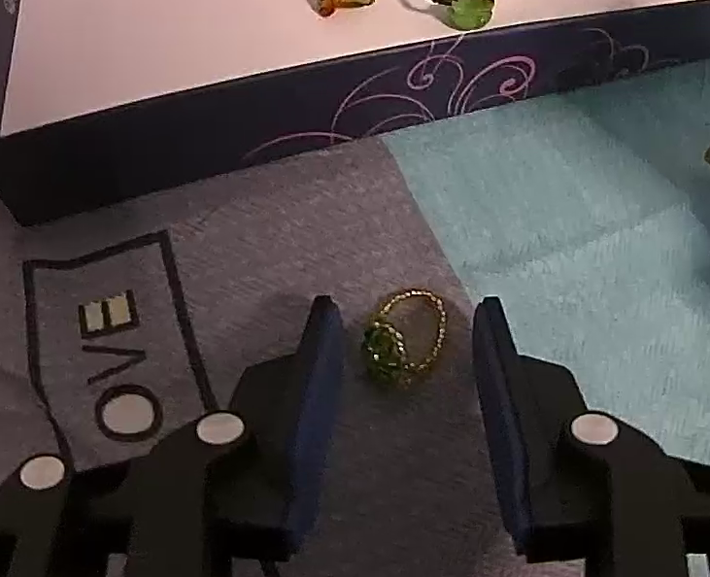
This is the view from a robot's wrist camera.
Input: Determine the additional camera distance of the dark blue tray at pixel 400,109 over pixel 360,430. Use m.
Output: 0.029 metres.
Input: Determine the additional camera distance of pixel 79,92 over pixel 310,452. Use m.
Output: 0.076 metres.
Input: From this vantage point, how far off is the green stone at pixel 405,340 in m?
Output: 0.133 metres.
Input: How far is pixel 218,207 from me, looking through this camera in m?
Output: 0.148 metres.
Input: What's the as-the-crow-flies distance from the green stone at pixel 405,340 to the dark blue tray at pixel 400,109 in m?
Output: 0.062 metres.
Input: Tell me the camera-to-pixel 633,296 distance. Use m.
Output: 0.139 metres.
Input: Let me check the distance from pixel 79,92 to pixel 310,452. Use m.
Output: 0.136 metres.
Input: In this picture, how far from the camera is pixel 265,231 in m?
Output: 0.145 metres.
